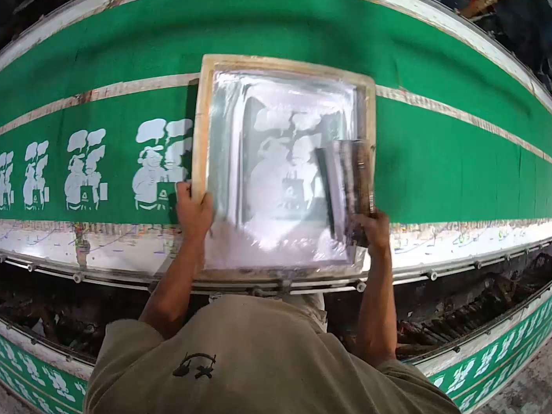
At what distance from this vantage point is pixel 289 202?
61.3cm

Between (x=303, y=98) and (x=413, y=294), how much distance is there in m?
1.59

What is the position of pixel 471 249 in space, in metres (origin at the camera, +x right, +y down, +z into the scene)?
(0.791, 0.167, 0.724)

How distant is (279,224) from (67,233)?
703 mm

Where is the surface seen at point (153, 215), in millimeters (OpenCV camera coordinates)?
(-342, 22, 609)

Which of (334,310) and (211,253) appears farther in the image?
(334,310)

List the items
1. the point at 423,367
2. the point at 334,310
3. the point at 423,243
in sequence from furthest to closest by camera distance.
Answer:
the point at 334,310 > the point at 423,367 > the point at 423,243

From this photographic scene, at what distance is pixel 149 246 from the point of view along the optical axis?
606mm

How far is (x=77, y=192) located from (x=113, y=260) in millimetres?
249

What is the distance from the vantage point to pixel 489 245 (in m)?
0.73

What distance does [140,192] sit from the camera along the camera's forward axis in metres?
0.60

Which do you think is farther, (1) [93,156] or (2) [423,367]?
(2) [423,367]

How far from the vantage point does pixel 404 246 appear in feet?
2.27

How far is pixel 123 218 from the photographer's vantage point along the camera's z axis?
1.972 ft

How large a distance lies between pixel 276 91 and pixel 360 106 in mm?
242

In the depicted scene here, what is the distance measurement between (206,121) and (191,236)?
260mm

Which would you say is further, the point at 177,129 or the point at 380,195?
the point at 380,195

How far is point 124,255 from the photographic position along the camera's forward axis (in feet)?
1.97

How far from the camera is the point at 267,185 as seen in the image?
59.8cm

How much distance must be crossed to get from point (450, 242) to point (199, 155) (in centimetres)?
87.9

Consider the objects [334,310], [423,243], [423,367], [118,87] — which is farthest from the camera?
[334,310]

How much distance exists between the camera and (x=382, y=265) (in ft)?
1.53

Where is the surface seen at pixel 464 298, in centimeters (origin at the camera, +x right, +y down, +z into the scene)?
(173.6, 82.8, 158.1)
